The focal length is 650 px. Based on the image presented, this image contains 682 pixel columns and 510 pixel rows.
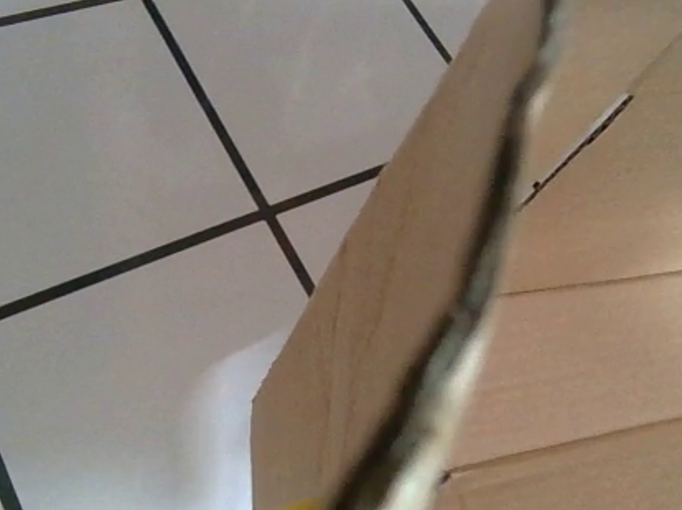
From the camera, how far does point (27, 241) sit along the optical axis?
0.619 feet

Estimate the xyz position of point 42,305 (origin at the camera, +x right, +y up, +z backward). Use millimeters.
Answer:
(-85, -14, -181)

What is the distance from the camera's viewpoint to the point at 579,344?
0.685 ft

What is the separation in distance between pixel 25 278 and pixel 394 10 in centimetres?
17.6

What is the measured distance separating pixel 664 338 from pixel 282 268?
128 millimetres

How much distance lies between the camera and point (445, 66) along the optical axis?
262mm

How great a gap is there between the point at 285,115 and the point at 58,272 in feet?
0.310

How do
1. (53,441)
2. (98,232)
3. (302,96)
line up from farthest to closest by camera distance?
(302,96) → (98,232) → (53,441)

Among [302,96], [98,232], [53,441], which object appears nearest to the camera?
[53,441]

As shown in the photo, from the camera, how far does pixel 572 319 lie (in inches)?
8.28

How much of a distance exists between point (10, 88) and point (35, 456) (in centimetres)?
12.0

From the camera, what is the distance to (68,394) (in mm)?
172

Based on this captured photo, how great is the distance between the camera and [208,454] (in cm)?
17.4

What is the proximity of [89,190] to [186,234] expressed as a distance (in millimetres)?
33

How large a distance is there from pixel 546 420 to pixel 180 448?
0.359 feet

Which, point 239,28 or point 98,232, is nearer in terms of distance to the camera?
point 98,232

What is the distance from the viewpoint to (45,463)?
0.163 meters

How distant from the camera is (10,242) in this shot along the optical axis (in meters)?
0.187

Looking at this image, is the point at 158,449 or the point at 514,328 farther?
the point at 514,328

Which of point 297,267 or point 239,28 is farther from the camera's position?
point 239,28

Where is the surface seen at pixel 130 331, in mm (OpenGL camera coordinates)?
(-60, -22, -184)

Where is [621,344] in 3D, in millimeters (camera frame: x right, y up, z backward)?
(91, -29, -212)

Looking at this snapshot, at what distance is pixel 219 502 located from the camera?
169 millimetres
